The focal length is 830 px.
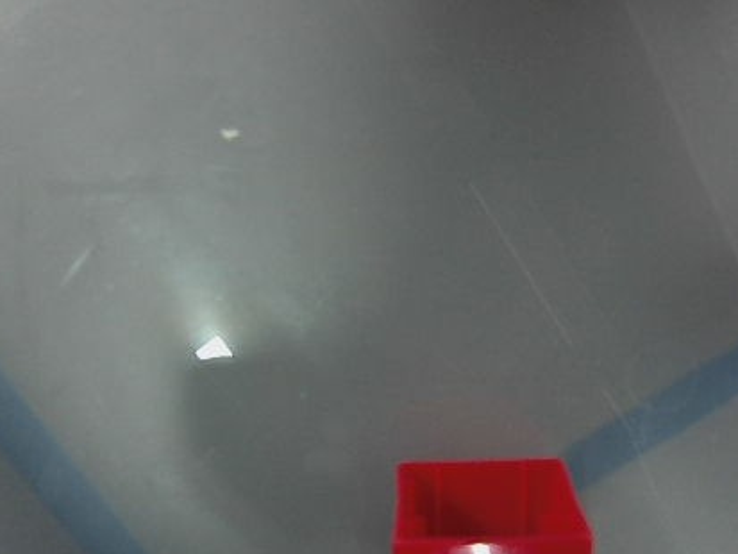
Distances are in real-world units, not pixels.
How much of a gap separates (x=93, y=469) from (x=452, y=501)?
0.070 meters

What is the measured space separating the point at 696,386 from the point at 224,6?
0.114 metres

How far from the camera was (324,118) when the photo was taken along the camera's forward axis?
0.500ft

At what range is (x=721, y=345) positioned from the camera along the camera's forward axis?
6.31 inches

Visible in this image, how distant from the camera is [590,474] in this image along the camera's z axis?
0.164 meters

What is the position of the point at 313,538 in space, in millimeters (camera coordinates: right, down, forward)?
(-11, 53, 166)

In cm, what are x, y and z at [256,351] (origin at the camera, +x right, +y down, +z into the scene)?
(-2.1, 1.4, 15.9)

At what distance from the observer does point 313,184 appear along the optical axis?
154mm

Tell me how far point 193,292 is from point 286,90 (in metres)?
0.041

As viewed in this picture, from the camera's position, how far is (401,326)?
0.159 metres

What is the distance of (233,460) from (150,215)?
0.050m

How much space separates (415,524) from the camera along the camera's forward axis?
144 mm

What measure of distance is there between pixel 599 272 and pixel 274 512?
0.080m

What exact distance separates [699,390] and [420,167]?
7.2 centimetres

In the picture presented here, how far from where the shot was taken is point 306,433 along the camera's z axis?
0.533 ft

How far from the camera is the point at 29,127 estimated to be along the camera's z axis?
15.2 cm

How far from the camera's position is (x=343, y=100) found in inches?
5.98

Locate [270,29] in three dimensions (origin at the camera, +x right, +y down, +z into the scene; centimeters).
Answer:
(-1.7, -4.3, 15.0)
